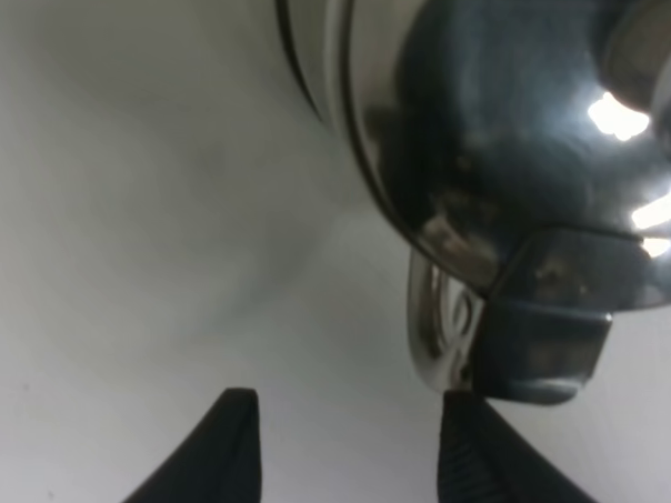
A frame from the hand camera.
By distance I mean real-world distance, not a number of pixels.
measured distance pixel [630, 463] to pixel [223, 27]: 18.6 cm.
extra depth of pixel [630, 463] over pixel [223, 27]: 6.5 cm.
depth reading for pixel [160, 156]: 17.4 cm.
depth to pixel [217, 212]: 18.2 cm.
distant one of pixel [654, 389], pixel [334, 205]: Pixel [654, 389].
